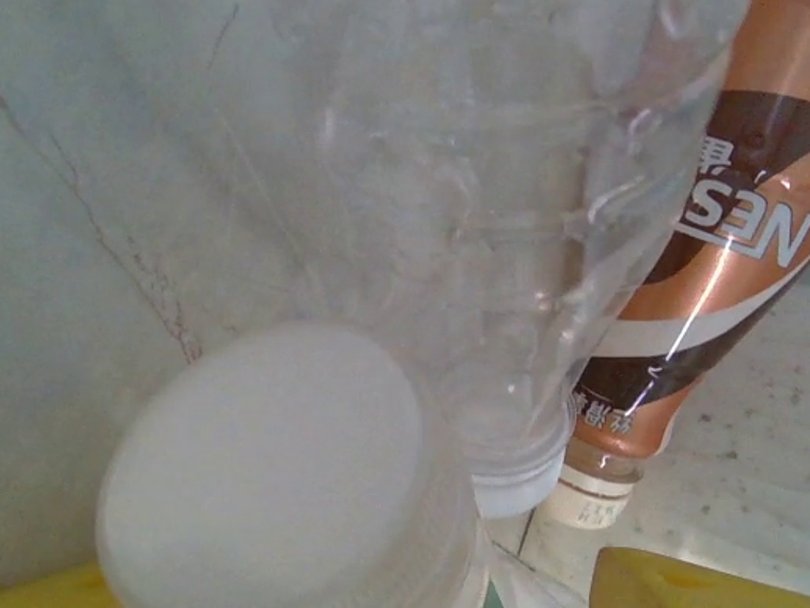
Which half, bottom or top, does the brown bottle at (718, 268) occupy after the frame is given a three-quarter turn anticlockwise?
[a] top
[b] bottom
b
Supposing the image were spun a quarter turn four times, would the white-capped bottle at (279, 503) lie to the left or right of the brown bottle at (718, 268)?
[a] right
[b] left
b
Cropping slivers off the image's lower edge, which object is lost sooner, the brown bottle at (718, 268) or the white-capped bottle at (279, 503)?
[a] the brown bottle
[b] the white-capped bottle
b
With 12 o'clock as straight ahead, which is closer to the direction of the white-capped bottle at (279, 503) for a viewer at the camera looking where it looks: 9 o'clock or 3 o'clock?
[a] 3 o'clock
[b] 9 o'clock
b
